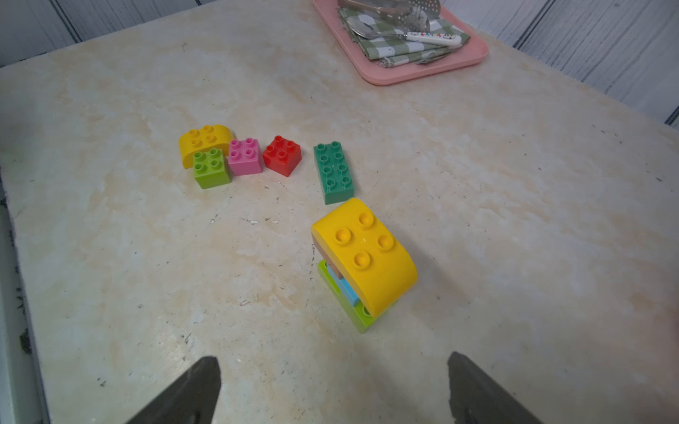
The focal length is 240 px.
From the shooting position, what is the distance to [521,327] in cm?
19.6

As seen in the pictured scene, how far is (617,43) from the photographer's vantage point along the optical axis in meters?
0.323

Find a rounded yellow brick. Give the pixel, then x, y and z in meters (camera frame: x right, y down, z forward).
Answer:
[363, 257], at (0.015, 0.016, 0.124)

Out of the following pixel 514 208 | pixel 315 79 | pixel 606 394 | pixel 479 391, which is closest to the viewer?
pixel 479 391

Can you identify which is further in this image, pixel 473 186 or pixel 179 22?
pixel 179 22

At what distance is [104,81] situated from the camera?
347 mm

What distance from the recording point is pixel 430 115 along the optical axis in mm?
311

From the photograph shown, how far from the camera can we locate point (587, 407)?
172 mm

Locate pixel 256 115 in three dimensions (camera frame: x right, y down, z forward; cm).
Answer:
(-10.3, -13.5, 31.3)

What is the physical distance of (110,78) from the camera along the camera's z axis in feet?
1.150

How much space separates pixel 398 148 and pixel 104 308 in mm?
325

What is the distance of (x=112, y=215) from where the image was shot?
24.6 centimetres

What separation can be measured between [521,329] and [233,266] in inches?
9.95

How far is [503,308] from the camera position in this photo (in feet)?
0.665

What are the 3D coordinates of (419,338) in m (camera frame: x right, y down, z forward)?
(0.068, 0.085, 0.192)

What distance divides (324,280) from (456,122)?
10.06 inches

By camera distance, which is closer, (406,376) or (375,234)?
(375,234)

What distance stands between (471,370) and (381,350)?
0.119 m
